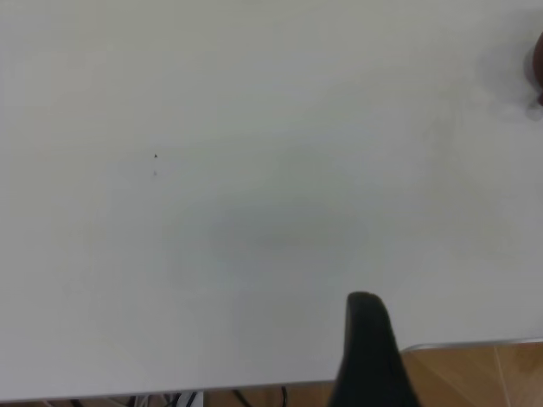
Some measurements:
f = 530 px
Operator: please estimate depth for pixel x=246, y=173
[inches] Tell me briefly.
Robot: The distance from the camera to pixel x=246, y=173 is 21.6 inches.
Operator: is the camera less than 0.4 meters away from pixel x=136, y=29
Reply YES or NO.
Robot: NO
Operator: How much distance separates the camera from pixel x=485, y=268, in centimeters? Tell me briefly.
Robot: Measured from the camera, pixel x=485, y=268 is 49.4 centimeters away.
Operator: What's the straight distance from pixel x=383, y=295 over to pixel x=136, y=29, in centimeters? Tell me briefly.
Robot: The distance separating pixel x=383, y=295 and pixel x=136, y=29 is roughly 42.3 centimeters.
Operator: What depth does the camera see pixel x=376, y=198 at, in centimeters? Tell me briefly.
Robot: Pixel x=376, y=198 appears at a camera distance of 53.0 centimeters.
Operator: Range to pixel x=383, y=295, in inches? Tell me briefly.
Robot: The distance between the lens and pixel x=383, y=295 is 19.2 inches.
